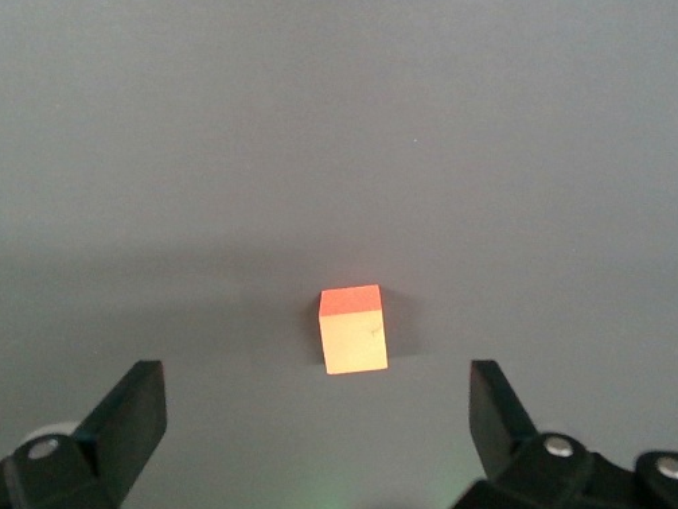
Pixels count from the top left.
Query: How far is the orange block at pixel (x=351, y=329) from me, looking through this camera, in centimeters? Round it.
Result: Estimated at 51 centimeters.
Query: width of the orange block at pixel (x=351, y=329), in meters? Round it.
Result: Looks like 0.06 meters.
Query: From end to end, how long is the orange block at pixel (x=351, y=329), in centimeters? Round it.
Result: I'd guess 9 centimeters.
